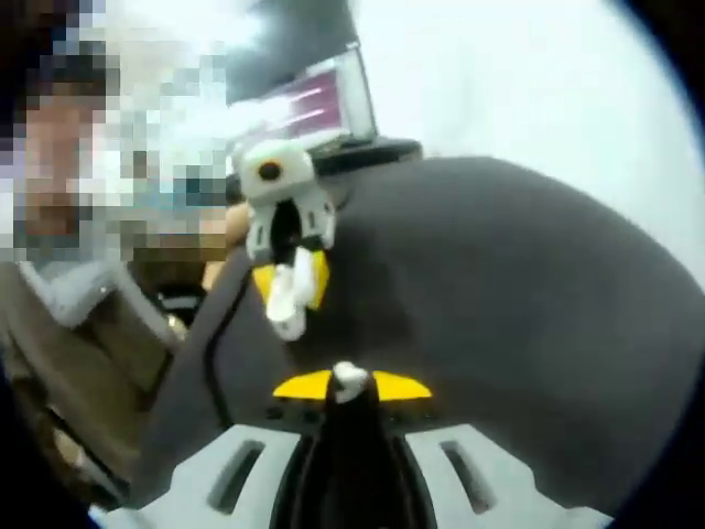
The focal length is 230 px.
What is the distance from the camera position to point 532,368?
0.10 m

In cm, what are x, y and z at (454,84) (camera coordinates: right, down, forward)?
(38.5, -68.8, 62.3)

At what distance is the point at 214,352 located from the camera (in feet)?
0.52

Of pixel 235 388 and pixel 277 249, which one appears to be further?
pixel 277 249

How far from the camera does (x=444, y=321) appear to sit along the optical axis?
148 millimetres

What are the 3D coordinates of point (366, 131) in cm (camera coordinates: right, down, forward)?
(12.7, -127.4, 196.2)

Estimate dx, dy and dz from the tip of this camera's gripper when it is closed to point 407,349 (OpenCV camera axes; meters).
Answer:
(0.022, -0.003, 0.008)

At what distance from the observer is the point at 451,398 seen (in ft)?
0.33

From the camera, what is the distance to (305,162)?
0.691ft

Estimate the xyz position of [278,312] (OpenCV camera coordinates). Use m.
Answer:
(-0.048, 0.031, 0.143)

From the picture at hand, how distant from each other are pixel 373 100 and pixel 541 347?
2.24 meters

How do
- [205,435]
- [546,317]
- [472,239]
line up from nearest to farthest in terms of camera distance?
[205,435] < [546,317] < [472,239]

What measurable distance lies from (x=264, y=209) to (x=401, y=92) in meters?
1.38

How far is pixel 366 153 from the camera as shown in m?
1.18

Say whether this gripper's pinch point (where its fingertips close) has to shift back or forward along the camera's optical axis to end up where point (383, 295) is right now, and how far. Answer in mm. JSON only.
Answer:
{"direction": "forward", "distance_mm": 54}

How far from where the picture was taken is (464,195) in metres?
0.34

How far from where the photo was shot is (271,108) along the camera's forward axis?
2.253 ft

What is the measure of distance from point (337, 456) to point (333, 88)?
0.81 m

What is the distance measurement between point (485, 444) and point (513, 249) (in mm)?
207

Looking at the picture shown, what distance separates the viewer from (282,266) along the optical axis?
0.17 meters

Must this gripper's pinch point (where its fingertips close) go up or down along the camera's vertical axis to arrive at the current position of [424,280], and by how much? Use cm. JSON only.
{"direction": "up", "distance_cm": 4.3}

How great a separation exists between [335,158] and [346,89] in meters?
0.61

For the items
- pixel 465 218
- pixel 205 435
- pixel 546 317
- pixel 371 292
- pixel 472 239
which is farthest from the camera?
pixel 465 218

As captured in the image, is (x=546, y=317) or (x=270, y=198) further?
(x=270, y=198)

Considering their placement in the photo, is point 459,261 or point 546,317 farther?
point 459,261

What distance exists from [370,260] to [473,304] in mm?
109

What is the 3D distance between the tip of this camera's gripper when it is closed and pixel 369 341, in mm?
21
